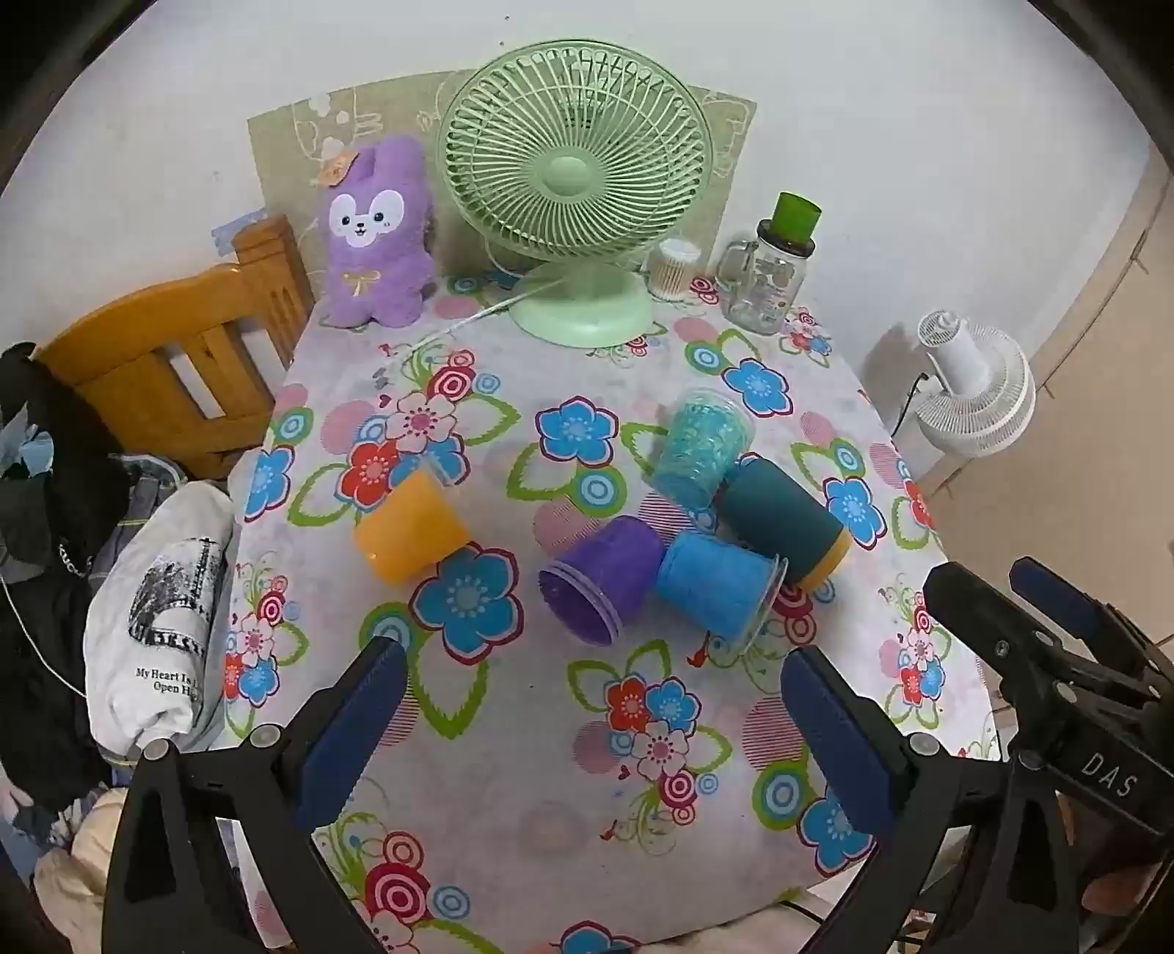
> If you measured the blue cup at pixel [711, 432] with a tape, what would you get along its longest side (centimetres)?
about 9.9 centimetres
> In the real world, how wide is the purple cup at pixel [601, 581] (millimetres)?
about 59 millimetres
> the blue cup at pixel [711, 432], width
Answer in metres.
about 0.059 metres
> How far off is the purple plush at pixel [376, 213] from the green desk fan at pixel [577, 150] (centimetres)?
about 24.8 centimetres
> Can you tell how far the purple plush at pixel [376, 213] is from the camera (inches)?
about 14.1 inches
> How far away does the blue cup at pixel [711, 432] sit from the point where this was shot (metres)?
about 0.347 metres
